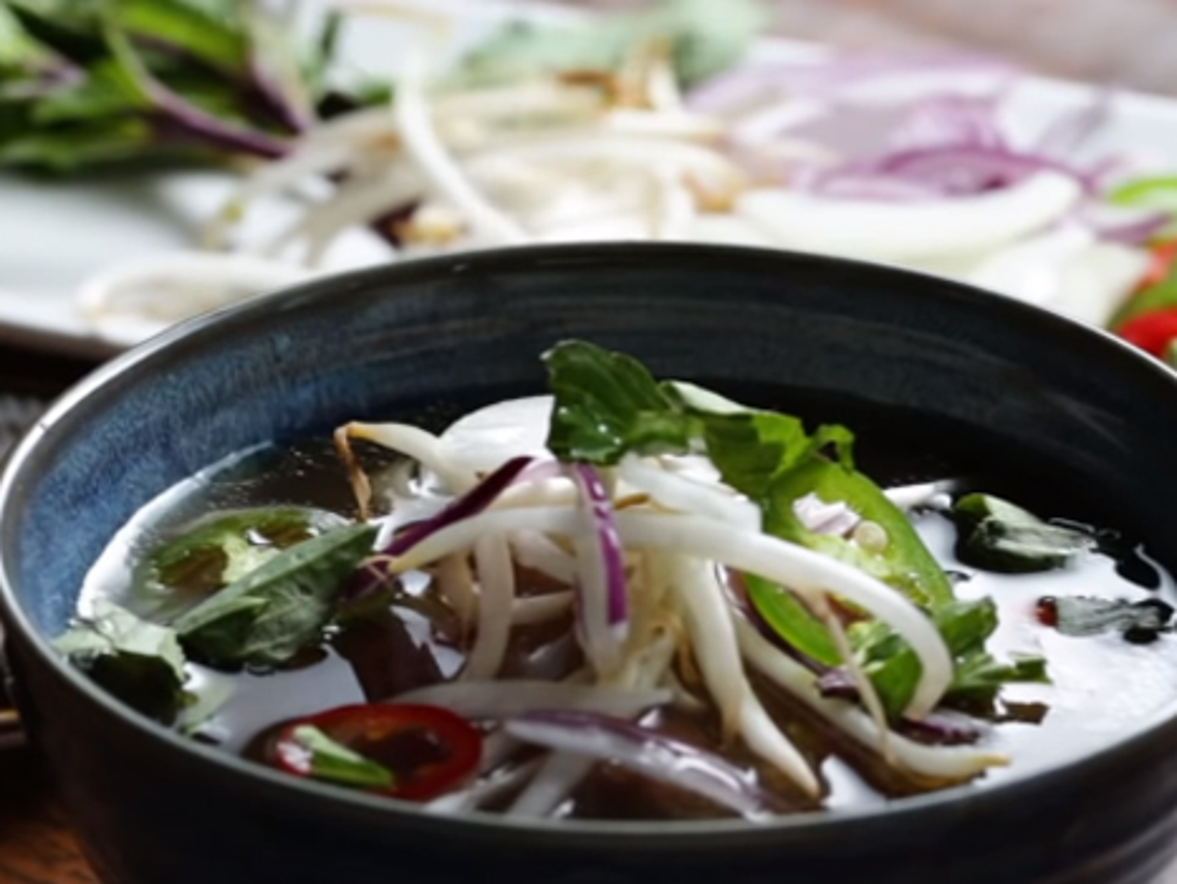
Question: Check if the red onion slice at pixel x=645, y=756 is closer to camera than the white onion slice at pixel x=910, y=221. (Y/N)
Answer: Y

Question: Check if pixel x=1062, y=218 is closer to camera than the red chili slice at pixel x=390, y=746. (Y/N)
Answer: N

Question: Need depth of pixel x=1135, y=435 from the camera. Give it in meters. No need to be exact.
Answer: 0.44 m

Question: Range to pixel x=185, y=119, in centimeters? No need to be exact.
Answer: 76 cm

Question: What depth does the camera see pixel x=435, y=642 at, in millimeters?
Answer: 408 mm

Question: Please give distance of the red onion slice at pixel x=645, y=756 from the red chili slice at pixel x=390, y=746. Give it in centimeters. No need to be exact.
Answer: 3 cm

